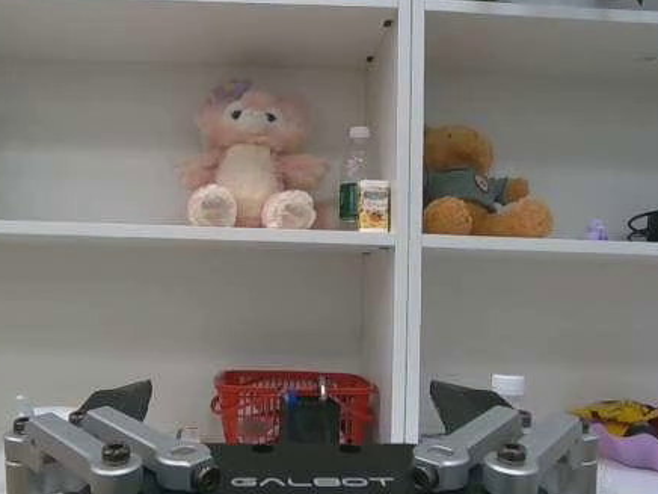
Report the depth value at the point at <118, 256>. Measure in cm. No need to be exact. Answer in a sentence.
The point at <118, 256> is at a depth of 103 cm.
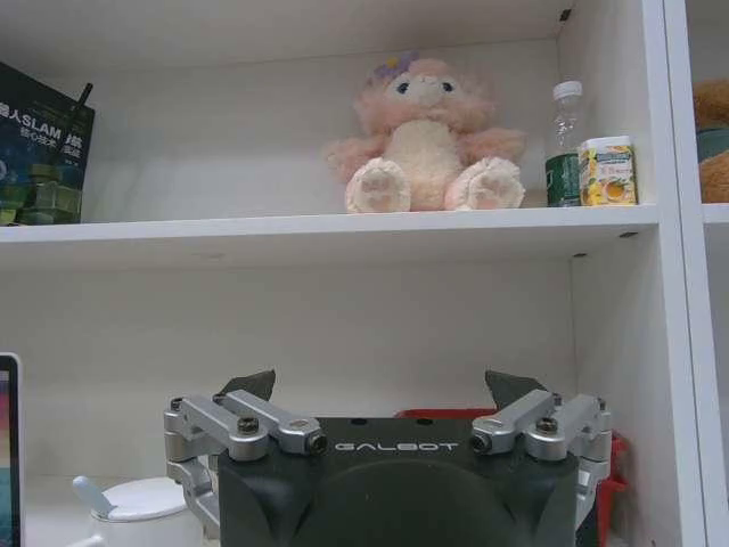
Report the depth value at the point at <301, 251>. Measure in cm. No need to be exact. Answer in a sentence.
The point at <301, 251> is at a depth of 55 cm.
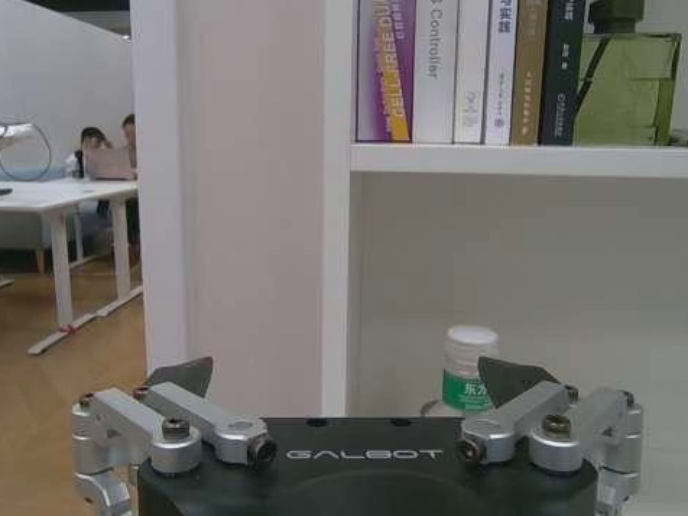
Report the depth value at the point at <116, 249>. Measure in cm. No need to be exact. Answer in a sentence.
The point at <116, 249> is at a depth of 339 cm.
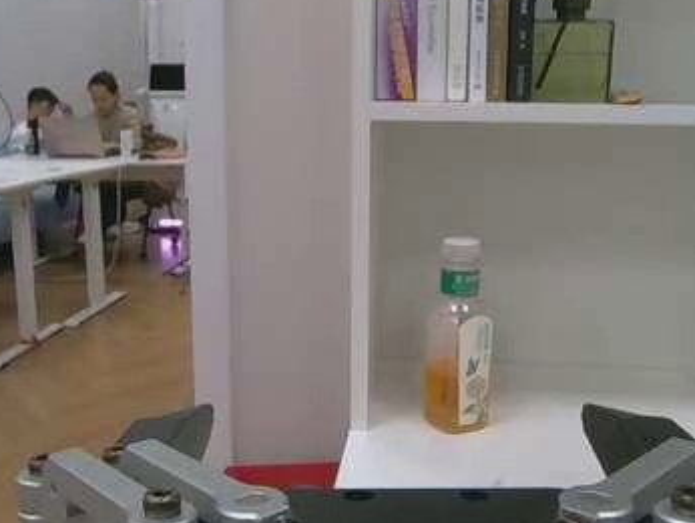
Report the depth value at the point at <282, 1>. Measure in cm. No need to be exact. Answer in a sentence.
The point at <282, 1> is at a depth of 100 cm.
